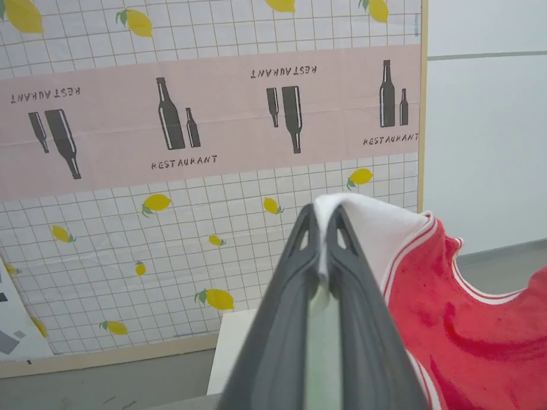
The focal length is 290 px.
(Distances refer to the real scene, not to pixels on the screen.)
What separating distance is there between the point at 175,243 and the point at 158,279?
0.440ft

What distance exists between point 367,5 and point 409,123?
1.075ft

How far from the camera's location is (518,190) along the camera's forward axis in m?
1.05

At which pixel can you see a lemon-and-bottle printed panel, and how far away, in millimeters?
(171, 126), 760 millimeters

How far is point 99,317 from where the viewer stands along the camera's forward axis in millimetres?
959

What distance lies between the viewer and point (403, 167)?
81.9 centimetres

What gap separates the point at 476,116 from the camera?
3.083 ft

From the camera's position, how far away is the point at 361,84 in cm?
73.6

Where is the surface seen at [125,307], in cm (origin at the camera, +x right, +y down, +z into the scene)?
(-45.2, 31.4, 95.0)

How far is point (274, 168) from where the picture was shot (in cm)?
81.0

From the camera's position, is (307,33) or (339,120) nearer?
(307,33)

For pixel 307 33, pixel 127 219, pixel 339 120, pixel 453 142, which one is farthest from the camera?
pixel 453 142

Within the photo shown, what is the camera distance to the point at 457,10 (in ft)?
2.69

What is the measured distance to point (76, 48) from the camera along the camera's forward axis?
68.8 centimetres

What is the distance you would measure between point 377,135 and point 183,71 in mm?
535

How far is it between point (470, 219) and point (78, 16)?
140.4cm

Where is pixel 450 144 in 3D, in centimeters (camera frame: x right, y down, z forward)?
(65.2, -22.5, 97.4)

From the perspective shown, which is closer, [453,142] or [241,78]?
[241,78]
